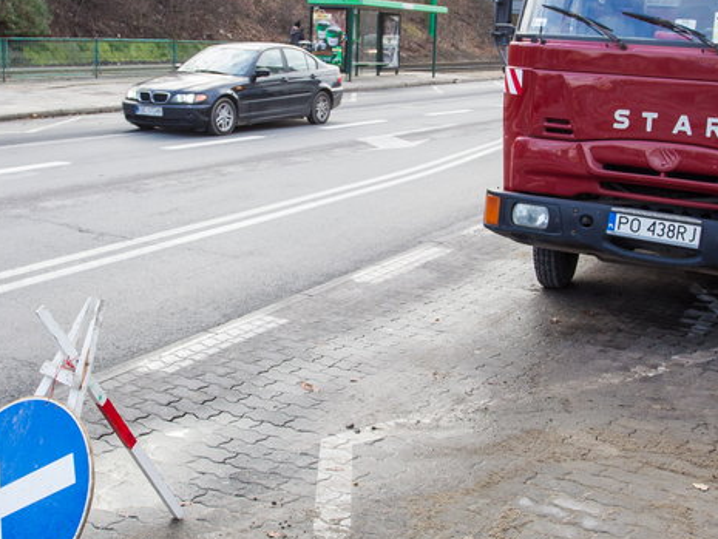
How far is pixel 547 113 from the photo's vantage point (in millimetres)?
6519

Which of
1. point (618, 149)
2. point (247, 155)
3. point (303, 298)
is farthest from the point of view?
point (247, 155)

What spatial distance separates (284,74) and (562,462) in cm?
1531

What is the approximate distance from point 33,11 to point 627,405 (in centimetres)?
3198

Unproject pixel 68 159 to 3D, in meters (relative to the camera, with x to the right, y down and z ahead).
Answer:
(-3.84, -1.45, 13.98)

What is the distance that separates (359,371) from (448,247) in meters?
3.67

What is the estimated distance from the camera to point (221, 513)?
4264mm

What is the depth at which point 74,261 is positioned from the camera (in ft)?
27.0

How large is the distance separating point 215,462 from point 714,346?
352cm

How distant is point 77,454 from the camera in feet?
10.9

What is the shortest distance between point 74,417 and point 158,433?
1693mm

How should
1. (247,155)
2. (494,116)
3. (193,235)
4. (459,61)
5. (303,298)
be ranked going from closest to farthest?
(303,298)
(193,235)
(247,155)
(494,116)
(459,61)

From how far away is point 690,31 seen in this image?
6.17 metres

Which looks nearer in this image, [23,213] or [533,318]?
[533,318]

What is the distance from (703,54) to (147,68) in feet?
84.9

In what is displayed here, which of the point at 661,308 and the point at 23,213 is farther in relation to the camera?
the point at 23,213

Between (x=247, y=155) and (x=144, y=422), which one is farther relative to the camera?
(x=247, y=155)

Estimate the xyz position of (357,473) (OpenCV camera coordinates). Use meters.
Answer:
(-0.01, 0.90, 4.66)

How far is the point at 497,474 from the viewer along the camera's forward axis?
4633mm

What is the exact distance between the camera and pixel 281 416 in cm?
532

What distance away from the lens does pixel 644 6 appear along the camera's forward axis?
640 centimetres

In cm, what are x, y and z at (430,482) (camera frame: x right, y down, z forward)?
(31, 93, 457)

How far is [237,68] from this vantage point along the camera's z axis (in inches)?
730
